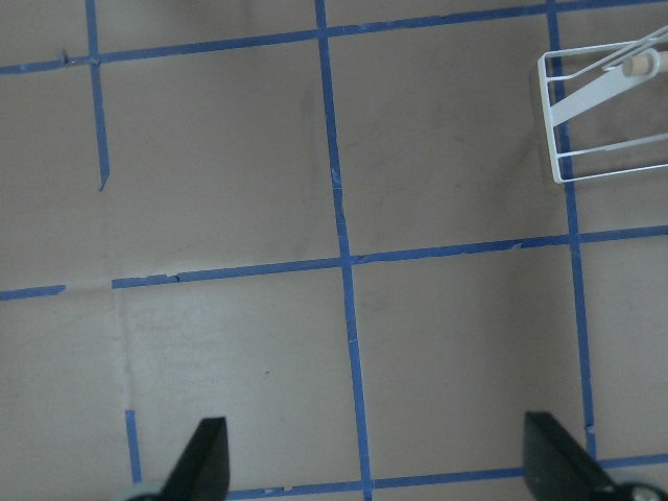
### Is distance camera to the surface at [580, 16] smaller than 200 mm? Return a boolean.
False

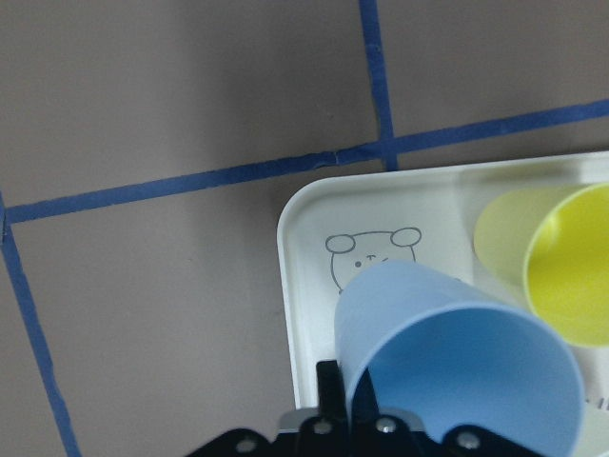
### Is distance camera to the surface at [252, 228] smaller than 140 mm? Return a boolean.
False

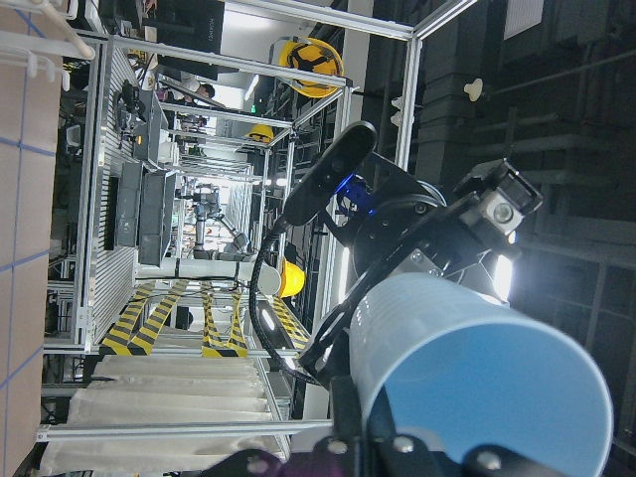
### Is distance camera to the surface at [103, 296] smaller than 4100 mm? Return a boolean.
True

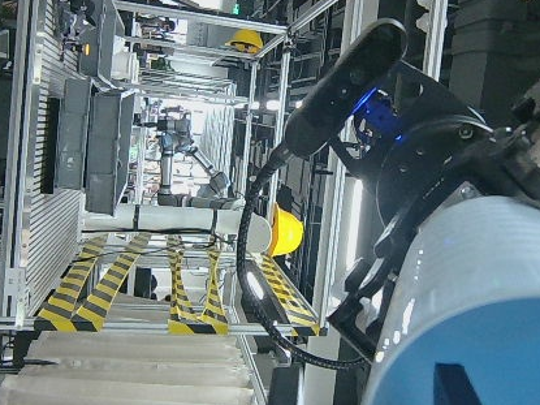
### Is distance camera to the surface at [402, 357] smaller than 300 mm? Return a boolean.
True

